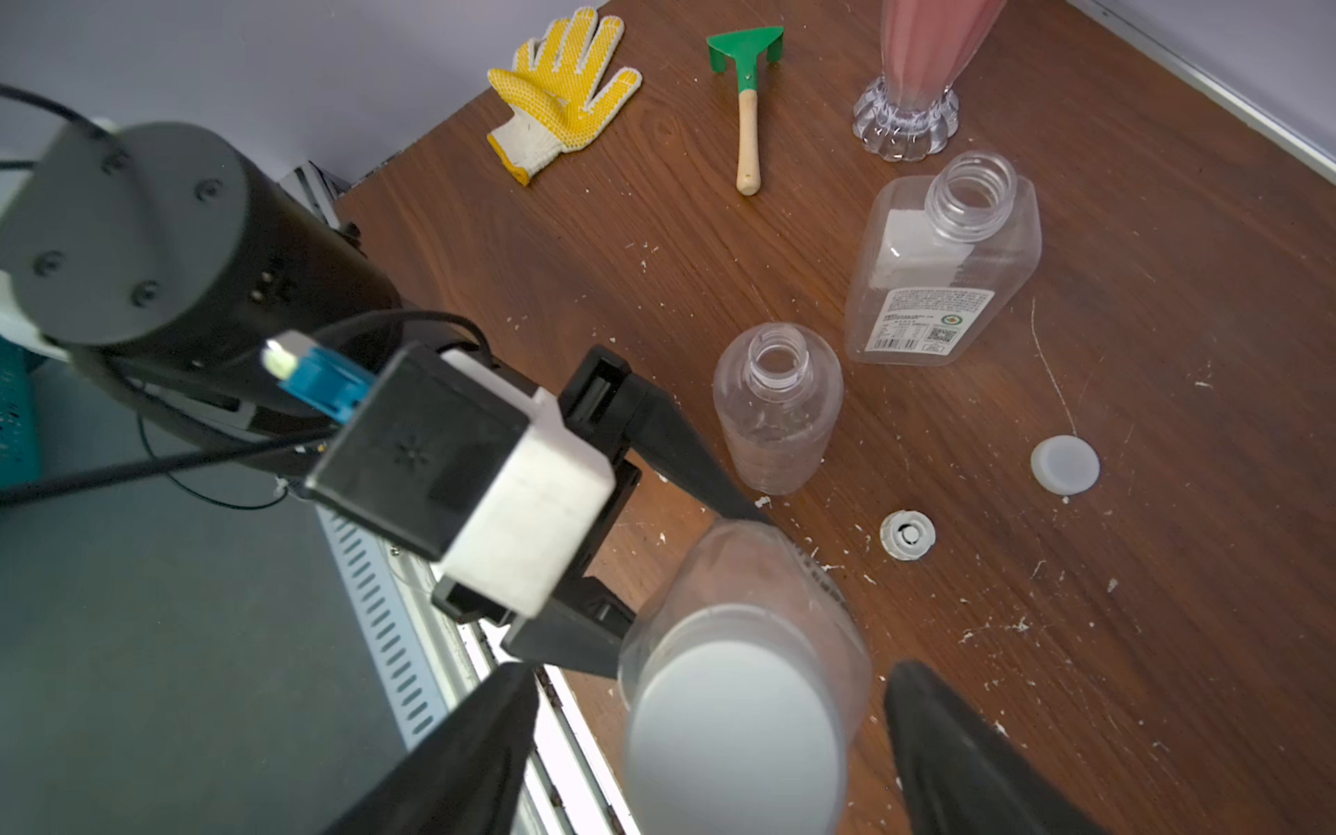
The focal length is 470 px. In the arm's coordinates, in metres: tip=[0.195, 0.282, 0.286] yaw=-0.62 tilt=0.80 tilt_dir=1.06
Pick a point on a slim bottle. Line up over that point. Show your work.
Slim bottle: at (776, 412)
Where the gripper would land: (694, 688)
Gap right in the picture ≈ 0.029 m
Gap up in the picture ≈ 0.101 m
Picture right, in the arm's axes = (cos(yaw), sin(yaw)) = (cos(-0.62), sin(-0.62)) = (0.814, -0.581)
Picture up, in the arm's axes = (-sin(yaw), cos(yaw)) = (0.581, 0.814)
Move = gap right × picture right + gap up × picture up = 0.029 × (0.814, -0.581) + 0.101 × (0.581, 0.814) = (0.082, 0.065) m
Goal = tip + move = (0.195, 0.282) + (0.082, 0.065) = (0.277, 0.347) m
Length of the move = √(0.082² + 0.065²) = 0.105 m
Already lined up (within 0.02 m)? 0.105 ≥ 0.02, so no
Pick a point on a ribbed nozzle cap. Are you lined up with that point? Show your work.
Ribbed nozzle cap: at (907, 534)
Where the gripper would land: (694, 688)
Gap right in the picture ≈ 0.128 m
Gap up in the picture ≈ 0.057 m
Picture right, in the arm's axes = (cos(yaw), sin(yaw)) = (cos(-0.62), sin(-0.62)) = (0.814, -0.581)
Picture up, in the arm's axes = (-sin(yaw), cos(yaw)) = (0.581, 0.814)
Move = gap right × picture right + gap up × picture up = 0.128 × (0.814, -0.581) + 0.057 × (0.581, 0.814) = (0.137, -0.028) m
Goal = tip + move = (0.195, 0.282) + (0.137, -0.028) = (0.332, 0.254) m
Length of the move = √(0.137² + (-0.028)²) = 0.140 m
Lined up (within 0.02 m)? 0.140 ≥ 0.02, so no
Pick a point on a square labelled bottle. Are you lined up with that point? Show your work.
Square labelled bottle: at (940, 266)
Where the gripper would land: (694, 688)
Gap right in the picture ≈ 0.125 m
Gap up in the picture ≈ 0.184 m
Picture right, in the arm's axes = (cos(yaw), sin(yaw)) = (cos(-0.62), sin(-0.62)) = (0.814, -0.581)
Picture up, in the arm's axes = (-sin(yaw), cos(yaw)) = (0.581, 0.814)
Move = gap right × picture right + gap up × picture up = 0.125 × (0.814, -0.581) + 0.184 × (0.581, 0.814) = (0.209, 0.077) m
Goal = tip + move = (0.195, 0.282) + (0.209, 0.077) = (0.404, 0.359) m
Length of the move = √(0.209² + 0.077²) = 0.223 m
Lined up (within 0.02 m)? 0.223 ≥ 0.02, so no
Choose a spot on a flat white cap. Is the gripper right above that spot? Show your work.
Flat white cap: at (1063, 465)
Where the gripper would land: (694, 688)
Gap right in the picture ≈ 0.247 m
Gap up in the picture ≈ 0.105 m
Picture right, in the arm's axes = (cos(yaw), sin(yaw)) = (cos(-0.62), sin(-0.62)) = (0.814, -0.581)
Picture up, in the arm's axes = (-sin(yaw), cos(yaw)) = (0.581, 0.814)
Move = gap right × picture right + gap up × picture up = 0.247 × (0.814, -0.581) + 0.105 × (0.581, 0.814) = (0.262, -0.058) m
Goal = tip + move = (0.195, 0.282) + (0.262, -0.058) = (0.457, 0.224) m
Length of the move = √(0.262² + (-0.058)²) = 0.268 m
Lined up (within 0.02 m)? 0.268 ≥ 0.02, so no
